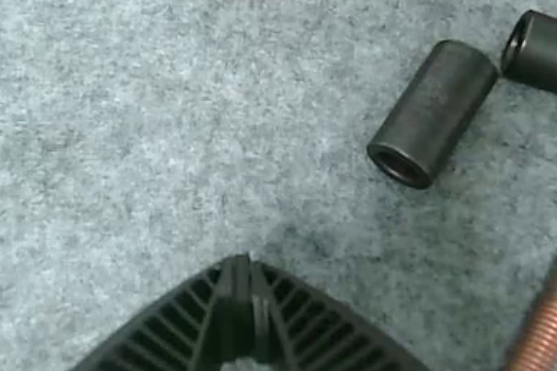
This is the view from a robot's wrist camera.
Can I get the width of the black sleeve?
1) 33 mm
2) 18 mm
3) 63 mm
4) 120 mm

2

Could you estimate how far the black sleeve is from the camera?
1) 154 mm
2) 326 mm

1

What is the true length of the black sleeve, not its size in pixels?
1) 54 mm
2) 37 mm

2

